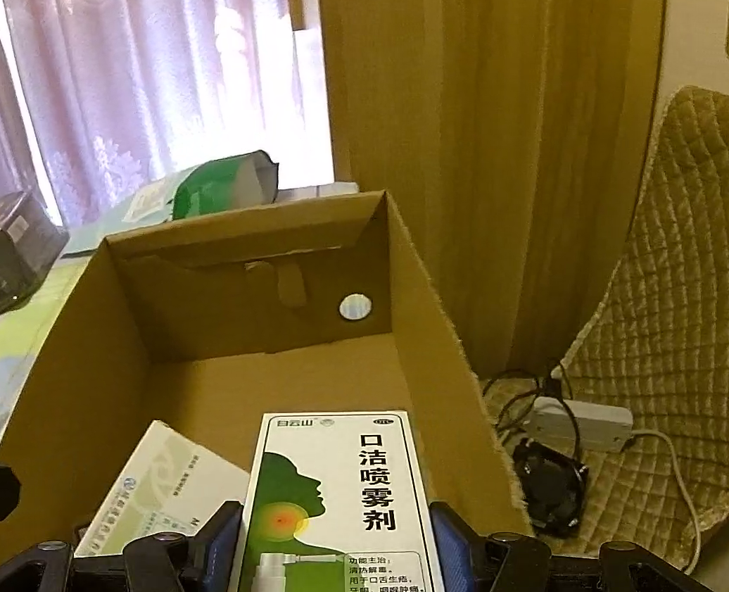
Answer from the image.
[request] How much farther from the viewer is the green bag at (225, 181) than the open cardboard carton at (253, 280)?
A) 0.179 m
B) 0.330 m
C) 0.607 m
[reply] A
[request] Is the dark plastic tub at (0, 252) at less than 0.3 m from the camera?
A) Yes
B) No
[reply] B
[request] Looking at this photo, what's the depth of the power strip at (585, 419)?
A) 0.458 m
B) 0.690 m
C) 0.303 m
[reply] B
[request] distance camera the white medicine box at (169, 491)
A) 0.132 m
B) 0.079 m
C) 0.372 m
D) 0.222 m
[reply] D
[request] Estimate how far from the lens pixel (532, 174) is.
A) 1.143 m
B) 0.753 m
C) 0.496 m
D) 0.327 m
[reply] B
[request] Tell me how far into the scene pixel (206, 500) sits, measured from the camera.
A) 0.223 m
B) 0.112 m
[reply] A
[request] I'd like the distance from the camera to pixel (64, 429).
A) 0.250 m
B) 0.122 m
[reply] A
